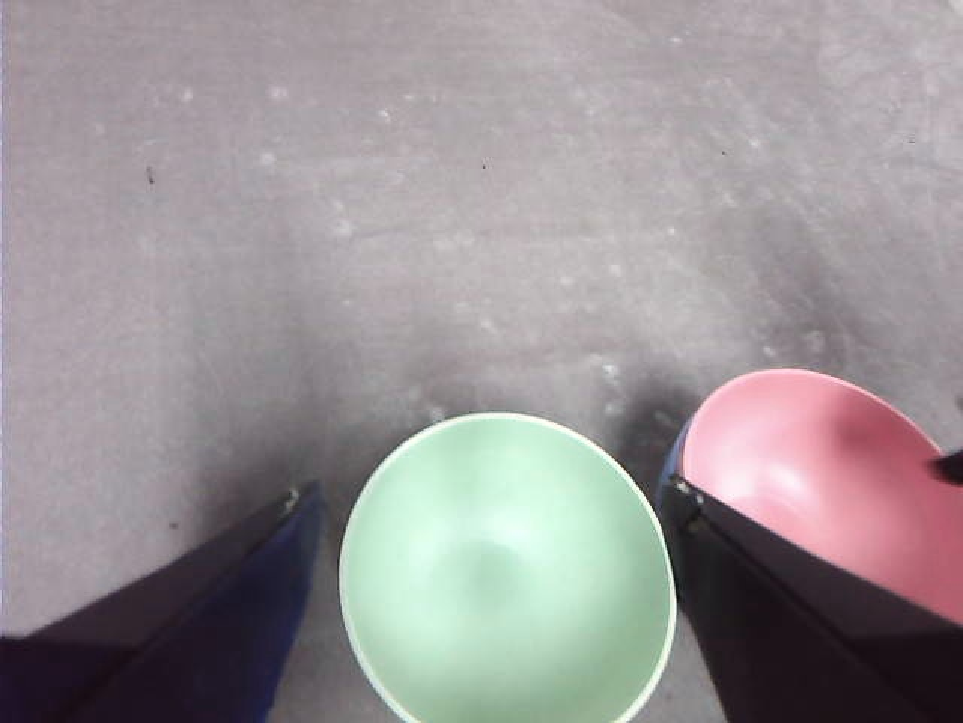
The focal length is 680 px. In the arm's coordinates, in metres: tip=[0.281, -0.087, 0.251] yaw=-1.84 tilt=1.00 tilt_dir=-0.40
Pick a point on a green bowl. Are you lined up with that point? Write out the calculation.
Green bowl: pixel (509, 595)
Spot straight below the gripper: (408, 688)
Error right in the picture: about 0.054 m
Error up in the picture: about 0.056 m
Picture right, in the arm's axes = (cos(yaw), sin(yaw)) = (cos(-1.84), sin(-1.84)) = (-0.266, -0.964)
Picture up, in the arm's axes = (-sin(yaw), cos(yaw)) = (0.964, -0.266)
Move = error right * picture right + error up * picture up = 0.054 * (-0.266, -0.964) + 0.056 * (0.964, -0.266) = (0.040, -0.067) m
Target = tip + move = (0.281, -0.087) + (0.040, -0.067) = (0.321, -0.154) m
Length of the move = sqrt(0.040^2 + (-0.067)^2) = 0.078 m
Lined up (within 0.02 m)? 0.078 >= 0.02, so no
